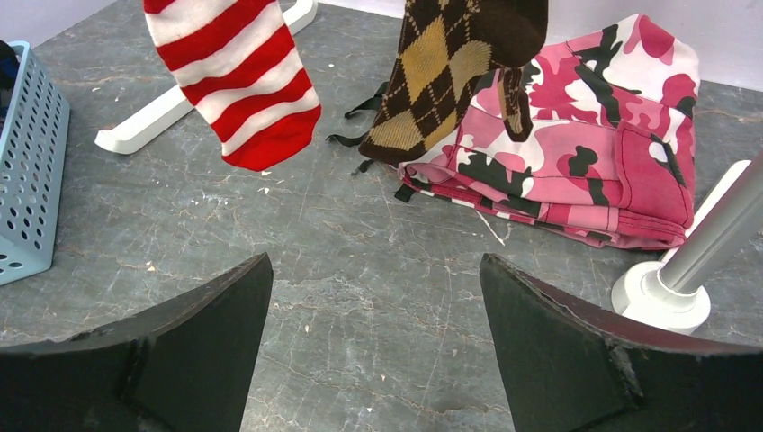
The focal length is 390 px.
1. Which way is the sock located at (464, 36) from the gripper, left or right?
right
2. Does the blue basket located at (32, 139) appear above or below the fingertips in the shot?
Above.
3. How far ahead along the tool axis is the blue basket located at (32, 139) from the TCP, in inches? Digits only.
9
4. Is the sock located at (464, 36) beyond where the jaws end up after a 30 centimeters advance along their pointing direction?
No.
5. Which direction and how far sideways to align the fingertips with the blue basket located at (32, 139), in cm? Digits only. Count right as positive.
-35
